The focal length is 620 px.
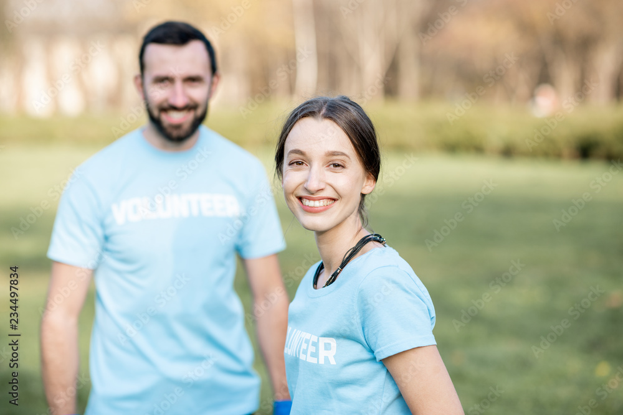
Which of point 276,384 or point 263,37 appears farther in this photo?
point 263,37

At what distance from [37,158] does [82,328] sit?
665 inches

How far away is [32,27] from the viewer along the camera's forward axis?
4500 cm

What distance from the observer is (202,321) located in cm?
268

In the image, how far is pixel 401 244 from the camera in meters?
9.64

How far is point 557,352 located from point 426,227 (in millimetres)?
5317

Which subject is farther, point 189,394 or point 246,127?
point 246,127

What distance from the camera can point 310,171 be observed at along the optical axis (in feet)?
5.82

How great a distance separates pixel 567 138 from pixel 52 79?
116 ft

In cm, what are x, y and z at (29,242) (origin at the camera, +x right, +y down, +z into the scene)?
(-441, 55, 967)

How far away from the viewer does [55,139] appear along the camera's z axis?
88.7ft

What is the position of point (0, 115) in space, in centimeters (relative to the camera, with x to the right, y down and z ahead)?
(-1349, -400, 2680)

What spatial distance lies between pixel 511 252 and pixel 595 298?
229 centimetres

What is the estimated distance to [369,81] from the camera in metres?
43.4

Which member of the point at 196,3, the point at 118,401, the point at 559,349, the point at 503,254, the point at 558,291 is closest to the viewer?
the point at 118,401

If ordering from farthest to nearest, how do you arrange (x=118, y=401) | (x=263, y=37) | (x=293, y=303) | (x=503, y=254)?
(x=263, y=37)
(x=503, y=254)
(x=118, y=401)
(x=293, y=303)

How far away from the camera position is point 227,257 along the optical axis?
9.14ft

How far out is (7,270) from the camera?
8.28m

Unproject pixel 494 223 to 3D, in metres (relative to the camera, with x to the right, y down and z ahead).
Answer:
(3.35, 0.28, 11.29)

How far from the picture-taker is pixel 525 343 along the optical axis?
5875 mm

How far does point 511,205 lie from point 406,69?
1430 inches

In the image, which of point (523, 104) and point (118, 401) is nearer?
point (118, 401)

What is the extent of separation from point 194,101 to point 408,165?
1827 cm
